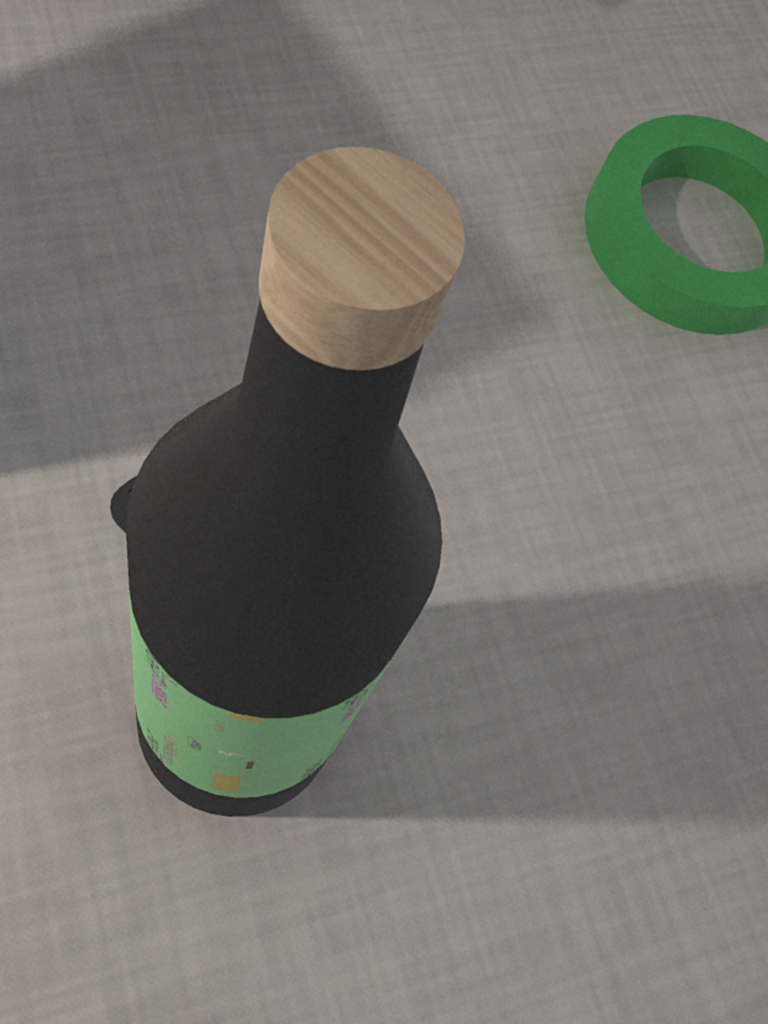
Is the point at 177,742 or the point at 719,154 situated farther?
the point at 719,154

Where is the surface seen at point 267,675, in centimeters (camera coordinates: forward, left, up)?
(26.0, 2.6, -3.7)

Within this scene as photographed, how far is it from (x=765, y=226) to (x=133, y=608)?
0.428 meters

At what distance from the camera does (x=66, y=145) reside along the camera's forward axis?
538mm

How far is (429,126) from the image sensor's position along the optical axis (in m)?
0.582

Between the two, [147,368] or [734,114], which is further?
[734,114]

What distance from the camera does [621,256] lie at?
1.794 ft

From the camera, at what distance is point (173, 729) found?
33.8cm

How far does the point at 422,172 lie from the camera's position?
0.589ft

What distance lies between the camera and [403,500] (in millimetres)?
245

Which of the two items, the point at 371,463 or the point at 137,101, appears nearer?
the point at 371,463

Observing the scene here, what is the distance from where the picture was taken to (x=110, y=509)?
0.465 m

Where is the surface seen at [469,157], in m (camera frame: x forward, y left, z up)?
(0.579, -0.043, 0.178)

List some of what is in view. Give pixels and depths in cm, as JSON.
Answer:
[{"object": "bottle", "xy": [294, 496], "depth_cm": 22.4}]

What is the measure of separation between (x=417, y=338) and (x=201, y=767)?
0.713 feet

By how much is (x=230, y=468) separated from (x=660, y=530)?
12.64 inches

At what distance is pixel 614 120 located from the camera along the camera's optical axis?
1.992ft

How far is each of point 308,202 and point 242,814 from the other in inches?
11.79
